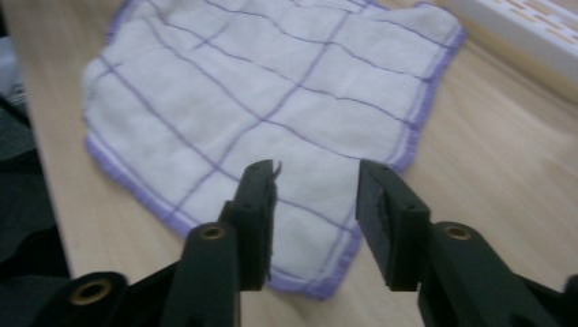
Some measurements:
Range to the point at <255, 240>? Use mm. 74 millimeters.
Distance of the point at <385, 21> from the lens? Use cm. 24.9 centimeters.
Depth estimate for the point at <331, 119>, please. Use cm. 19.6 centimeters.
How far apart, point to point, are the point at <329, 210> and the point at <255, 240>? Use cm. 9.4 centimeters.
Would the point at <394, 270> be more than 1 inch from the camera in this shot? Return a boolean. True
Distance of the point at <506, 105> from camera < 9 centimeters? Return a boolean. False
